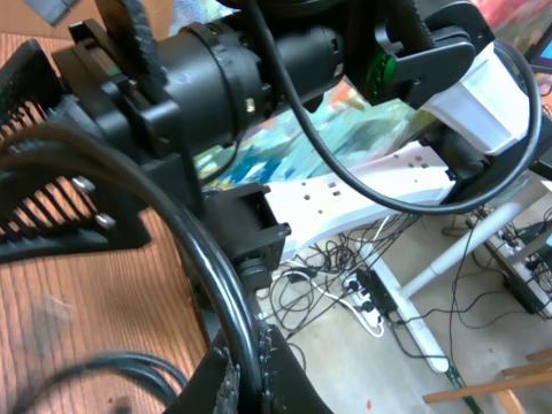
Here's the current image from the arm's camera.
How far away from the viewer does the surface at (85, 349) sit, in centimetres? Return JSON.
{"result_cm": 36.2}
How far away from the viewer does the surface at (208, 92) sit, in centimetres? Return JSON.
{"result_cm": 16.4}
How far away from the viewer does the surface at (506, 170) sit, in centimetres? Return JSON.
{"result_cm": 36.6}
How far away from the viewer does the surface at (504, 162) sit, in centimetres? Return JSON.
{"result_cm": 36.5}
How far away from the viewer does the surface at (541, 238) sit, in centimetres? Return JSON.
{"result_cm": 217.5}
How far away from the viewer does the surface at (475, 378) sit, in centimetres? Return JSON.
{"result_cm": 160.8}
